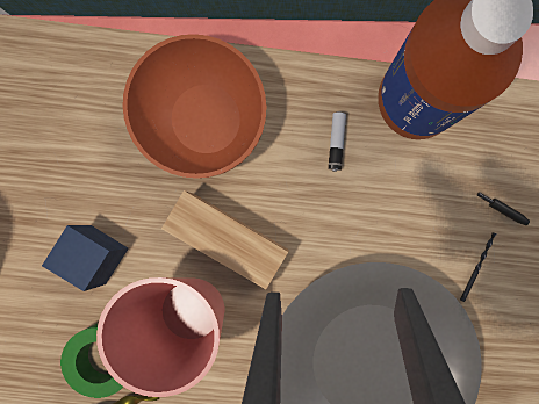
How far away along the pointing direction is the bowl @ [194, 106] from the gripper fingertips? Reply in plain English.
Around 235 mm forward.
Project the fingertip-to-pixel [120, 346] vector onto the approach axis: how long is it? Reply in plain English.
80 mm more.
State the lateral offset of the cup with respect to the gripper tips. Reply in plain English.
Should be 119 mm to the left.
